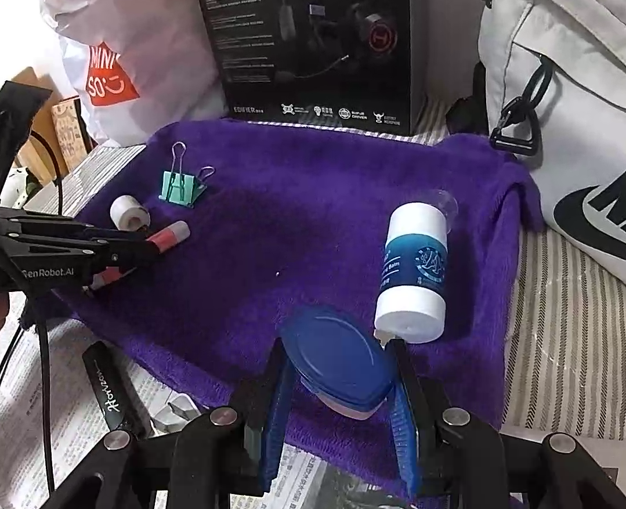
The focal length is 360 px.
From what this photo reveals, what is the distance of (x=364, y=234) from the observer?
0.240m

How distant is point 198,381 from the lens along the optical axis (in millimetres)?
156

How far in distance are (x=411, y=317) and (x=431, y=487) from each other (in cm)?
10.6

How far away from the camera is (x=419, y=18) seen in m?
0.255

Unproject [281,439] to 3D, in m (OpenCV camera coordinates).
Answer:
(-0.009, 0.047, 0.083)

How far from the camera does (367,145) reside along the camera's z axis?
0.260 meters

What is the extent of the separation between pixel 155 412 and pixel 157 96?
1.032 feet

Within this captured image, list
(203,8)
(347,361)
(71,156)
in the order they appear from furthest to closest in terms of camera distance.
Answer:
1. (71,156)
2. (203,8)
3. (347,361)

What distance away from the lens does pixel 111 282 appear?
0.250m

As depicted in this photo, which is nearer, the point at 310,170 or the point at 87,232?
the point at 87,232

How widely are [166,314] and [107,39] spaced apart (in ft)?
0.872

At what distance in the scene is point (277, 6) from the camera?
26.3cm

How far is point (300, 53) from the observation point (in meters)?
0.295

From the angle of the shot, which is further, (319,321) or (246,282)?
(246,282)

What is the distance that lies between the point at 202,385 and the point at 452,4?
0.382 m

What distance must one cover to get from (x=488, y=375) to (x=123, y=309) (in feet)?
0.773

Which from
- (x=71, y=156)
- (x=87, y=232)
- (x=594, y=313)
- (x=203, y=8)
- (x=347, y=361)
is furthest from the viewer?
(x=71, y=156)

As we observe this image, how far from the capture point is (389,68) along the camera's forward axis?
274 mm

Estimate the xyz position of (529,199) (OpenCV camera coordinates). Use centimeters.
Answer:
(14.3, -3.7, 20.4)

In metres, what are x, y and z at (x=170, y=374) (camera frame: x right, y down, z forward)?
(-0.072, 0.059, 0.162)

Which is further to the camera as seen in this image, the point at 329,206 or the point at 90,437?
the point at 329,206

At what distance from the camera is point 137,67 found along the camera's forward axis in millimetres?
293

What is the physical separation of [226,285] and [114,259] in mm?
79
